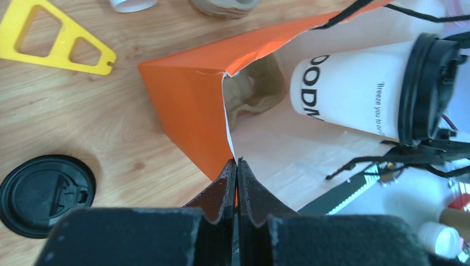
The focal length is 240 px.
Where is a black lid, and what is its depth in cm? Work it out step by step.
Position in the image: (436, 58)
Opposite edges: (404, 144), (444, 39)
Span in pixels = √((444 - 404)² + (144 - 39)²) = 112 px
True span ≈ 7.8 cm
Depth = focal length × true span / span in pixels = 240 × 7.8 / 112 = 16.7 cm
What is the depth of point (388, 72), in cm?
17.7
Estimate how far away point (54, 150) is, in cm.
32.1
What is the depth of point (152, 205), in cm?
37.7
